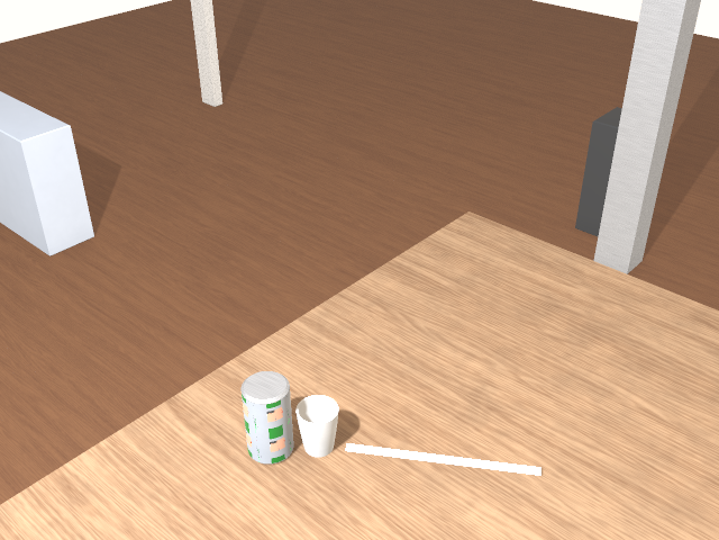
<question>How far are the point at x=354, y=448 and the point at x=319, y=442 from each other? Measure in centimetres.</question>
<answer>5.9</answer>
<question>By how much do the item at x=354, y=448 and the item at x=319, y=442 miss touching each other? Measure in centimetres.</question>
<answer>1.8</answer>
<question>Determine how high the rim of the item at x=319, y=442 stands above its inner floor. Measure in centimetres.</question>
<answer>6.4</answer>
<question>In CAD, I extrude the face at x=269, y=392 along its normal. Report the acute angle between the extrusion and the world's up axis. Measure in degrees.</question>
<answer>1</answer>
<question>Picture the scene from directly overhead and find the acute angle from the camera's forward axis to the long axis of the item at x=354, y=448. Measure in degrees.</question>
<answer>80</answer>
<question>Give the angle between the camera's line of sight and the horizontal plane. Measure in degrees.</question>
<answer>33</answer>
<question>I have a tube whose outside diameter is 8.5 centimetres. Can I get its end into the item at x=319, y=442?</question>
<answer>no</answer>
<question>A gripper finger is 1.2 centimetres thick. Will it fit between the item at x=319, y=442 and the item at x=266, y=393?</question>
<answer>no</answer>
